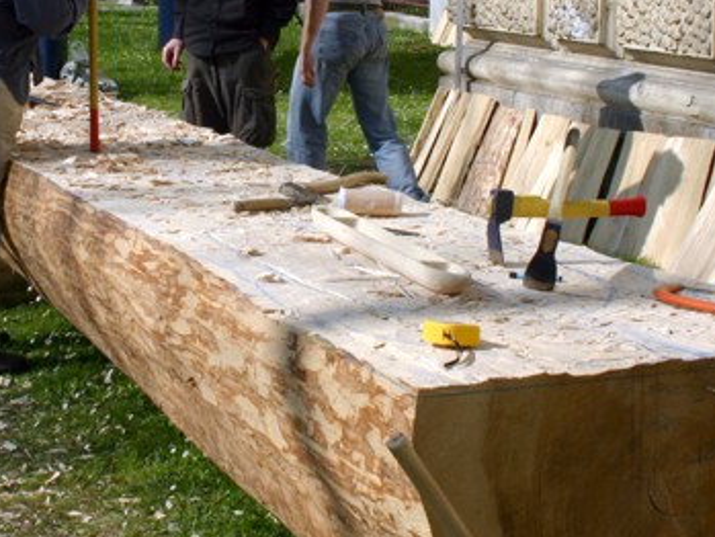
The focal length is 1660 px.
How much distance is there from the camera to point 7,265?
22.2ft

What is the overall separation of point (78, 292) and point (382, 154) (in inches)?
106

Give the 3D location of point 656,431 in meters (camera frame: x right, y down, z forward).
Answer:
(0.54, 0.29, 2.98)

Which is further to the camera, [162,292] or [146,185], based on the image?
[146,185]

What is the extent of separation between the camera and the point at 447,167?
28.1 feet

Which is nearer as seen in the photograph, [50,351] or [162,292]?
[162,292]

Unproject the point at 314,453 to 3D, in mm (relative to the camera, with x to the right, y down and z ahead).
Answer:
(-85, 364, 3268)

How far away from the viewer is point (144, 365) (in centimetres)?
450

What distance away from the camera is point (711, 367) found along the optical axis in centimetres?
299

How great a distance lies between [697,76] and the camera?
7269 mm

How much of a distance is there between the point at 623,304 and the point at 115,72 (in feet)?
35.3

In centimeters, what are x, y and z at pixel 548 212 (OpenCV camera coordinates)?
(41, -12, 360)

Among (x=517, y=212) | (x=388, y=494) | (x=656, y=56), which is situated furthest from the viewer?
(x=656, y=56)

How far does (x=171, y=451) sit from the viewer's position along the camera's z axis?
194 inches

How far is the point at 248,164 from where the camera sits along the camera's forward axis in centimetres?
555

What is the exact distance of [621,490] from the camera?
297 cm

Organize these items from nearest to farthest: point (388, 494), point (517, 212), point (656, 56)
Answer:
point (388, 494) < point (517, 212) < point (656, 56)

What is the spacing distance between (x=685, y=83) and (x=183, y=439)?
3.26 meters

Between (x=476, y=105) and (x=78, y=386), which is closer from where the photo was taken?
(x=78, y=386)

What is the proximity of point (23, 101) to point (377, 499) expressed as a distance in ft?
9.80

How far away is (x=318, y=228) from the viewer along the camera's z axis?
4.30 metres

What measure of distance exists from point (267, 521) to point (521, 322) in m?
1.31

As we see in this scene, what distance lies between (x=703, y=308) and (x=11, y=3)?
2883mm
